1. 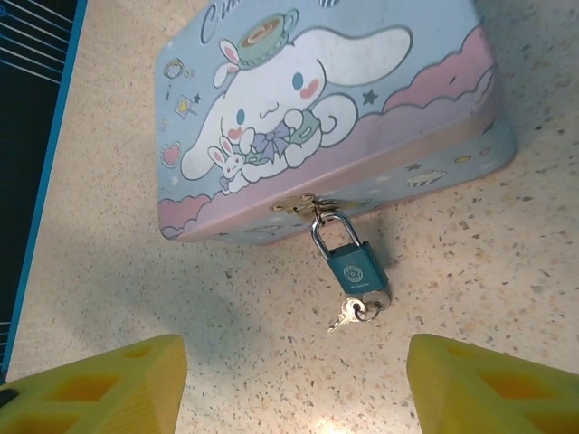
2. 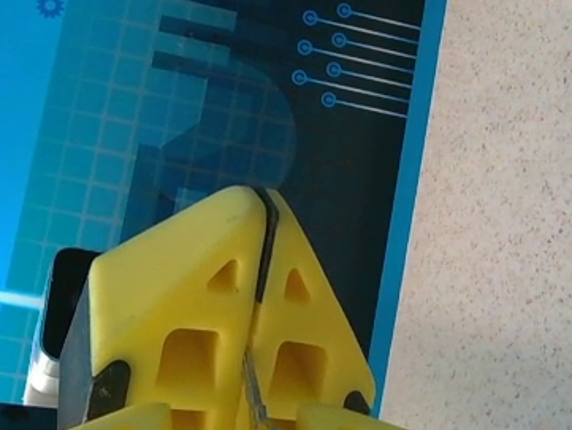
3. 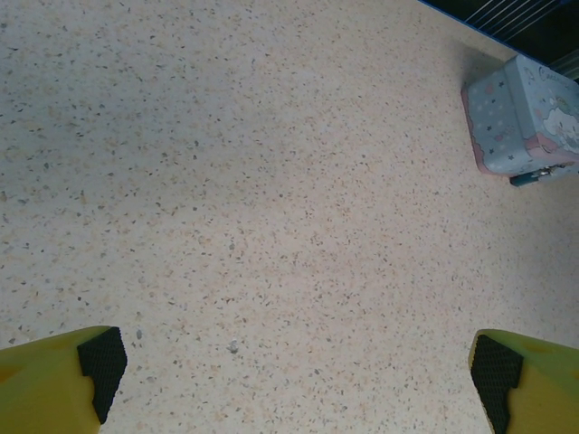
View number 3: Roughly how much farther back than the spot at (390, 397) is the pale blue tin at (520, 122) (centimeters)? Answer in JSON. {"result_cm": 10.5}
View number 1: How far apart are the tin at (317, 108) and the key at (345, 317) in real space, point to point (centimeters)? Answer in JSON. {"result_cm": 11.7}
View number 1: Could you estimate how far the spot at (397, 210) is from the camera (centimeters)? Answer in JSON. {"result_cm": 19.2}
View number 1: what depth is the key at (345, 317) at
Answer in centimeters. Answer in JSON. {"result_cm": 19.9}
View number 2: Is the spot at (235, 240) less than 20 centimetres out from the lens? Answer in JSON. {"result": true}
